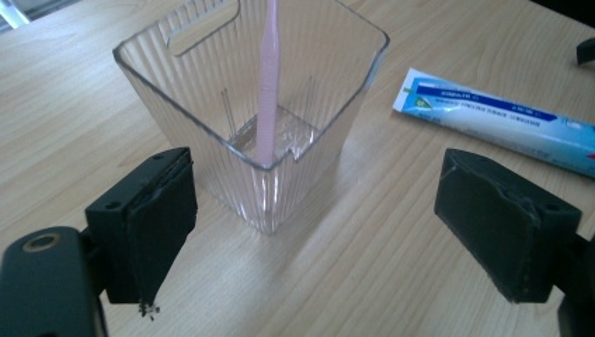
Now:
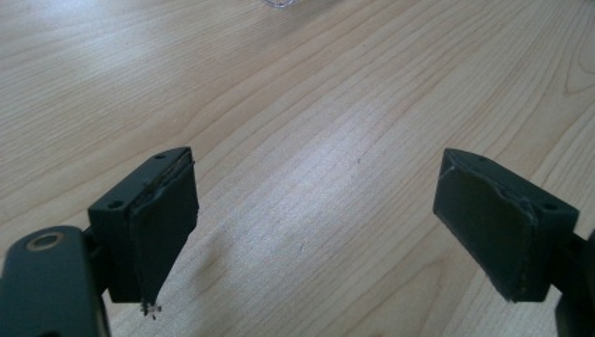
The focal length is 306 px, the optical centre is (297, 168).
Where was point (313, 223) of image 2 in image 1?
out of view
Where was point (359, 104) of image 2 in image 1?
out of view
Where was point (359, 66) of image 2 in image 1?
[350, 308]
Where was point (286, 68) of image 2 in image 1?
[284, 321]
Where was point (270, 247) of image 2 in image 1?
out of view
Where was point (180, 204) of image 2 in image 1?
on the gripper
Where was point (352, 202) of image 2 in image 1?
out of view
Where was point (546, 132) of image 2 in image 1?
out of view
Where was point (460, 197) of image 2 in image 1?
on the gripper
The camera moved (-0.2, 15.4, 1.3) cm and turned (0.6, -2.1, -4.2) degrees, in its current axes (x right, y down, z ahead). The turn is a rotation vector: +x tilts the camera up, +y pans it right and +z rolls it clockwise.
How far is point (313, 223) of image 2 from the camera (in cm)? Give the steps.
In image 1: out of view, so can't triangulate
Depth ≈ 12.9 cm
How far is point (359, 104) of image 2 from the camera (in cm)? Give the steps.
In image 1: out of view, so can't triangulate
Depth ≈ 16.4 cm
